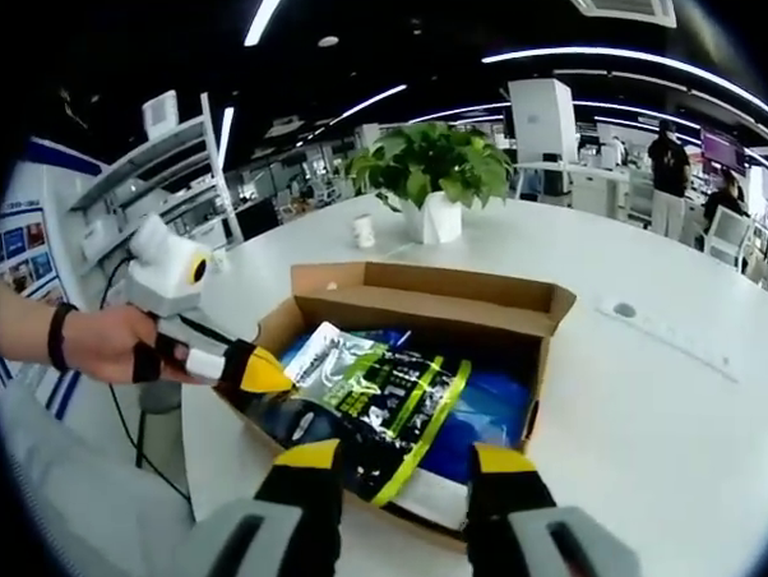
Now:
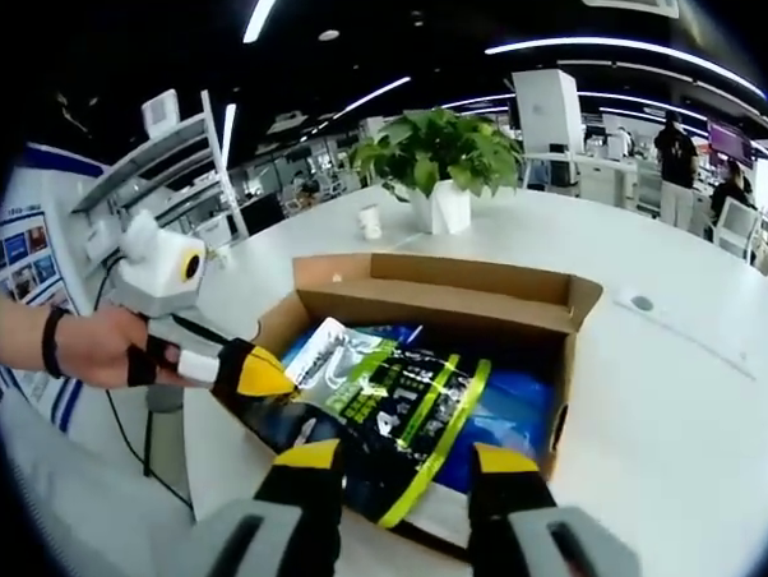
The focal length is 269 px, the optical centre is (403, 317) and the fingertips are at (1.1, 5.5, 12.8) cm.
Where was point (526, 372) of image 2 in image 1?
[504, 372]
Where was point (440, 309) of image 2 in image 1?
[428, 315]
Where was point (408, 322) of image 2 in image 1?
[398, 327]
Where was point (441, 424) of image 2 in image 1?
[427, 417]
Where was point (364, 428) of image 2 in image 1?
[357, 421]
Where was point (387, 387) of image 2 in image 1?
[378, 385]
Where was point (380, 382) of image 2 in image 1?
[372, 380]
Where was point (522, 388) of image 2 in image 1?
[501, 387]
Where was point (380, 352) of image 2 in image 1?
[372, 354]
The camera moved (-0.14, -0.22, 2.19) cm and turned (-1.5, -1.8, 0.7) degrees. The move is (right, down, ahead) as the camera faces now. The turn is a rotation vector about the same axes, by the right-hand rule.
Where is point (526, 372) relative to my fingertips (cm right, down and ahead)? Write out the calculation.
Same point in image 1: (504, 372)
Lens distortion: too large to triangulate
Depth ≈ 17.4 cm
Right of the camera ≈ 8.7 cm
Down from the camera ≈ 3.8 cm
From the fingertips = (right, down, depth) - fingertips = (8.7, 3.8, 17.4) - (1.1, 5.5, 12.8) = (7.6, -1.7, 4.6) cm
Between the fingers? no
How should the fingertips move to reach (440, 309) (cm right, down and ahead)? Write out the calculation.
Same point in image 1: (428, 315)
Lens distortion: small
With the camera's turn undone = (428, 315) rotated by (1.5, 1.8, -0.7) degrees = (436, 308)
Shift in x = 436 - 440 = -4 px, too small to triangulate
Depth ≈ 20.5 cm
Right of the camera = (x - centre x) * depth / focal length = (440 - 403) * 20.5 / 269 = 2.8 cm
Down from the camera = (y - centre y) * depth / focal length = (309 - 317) * 20.5 / 269 = -0.6 cm
From the fingertips = (right, down, depth) - fingertips = (2.8, -0.6, 20.5) - (1.1, 5.5, 12.8) = (1.7, -6.1, 7.7) cm
Between the fingers? no
